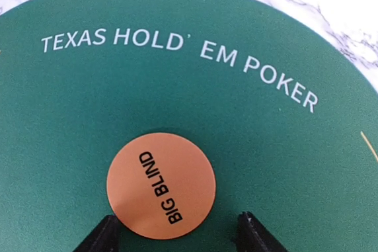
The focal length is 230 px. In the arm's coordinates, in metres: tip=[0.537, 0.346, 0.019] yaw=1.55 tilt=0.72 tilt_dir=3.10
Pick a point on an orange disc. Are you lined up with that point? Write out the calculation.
Orange disc: at (161, 185)
Spot straight below the gripper: (178, 226)
Error right in the image ≈ -0.007 m
Error up in the image ≈ 0.020 m
Image right, in the arm's axes = (cos(yaw), sin(yaw)) = (cos(1.55), sin(1.55)) = (0.021, 1.000)
Image up, in the arm's axes = (-sin(yaw), cos(yaw)) = (-1.000, 0.021)
Move = error right × image right + error up × image up = -0.007 × (0.021, 1.000) + 0.020 × (-1.000, 0.021) = (-0.020, -0.007) m
Target = tip + move = (0.537, 0.346) + (-0.020, -0.007) = (0.517, 0.339) m
Distance to move = √((-0.020)² + (-0.007)²) = 0.021 m
Lined up (within 0.02 m)? 0.021 ≥ 0.02, so no
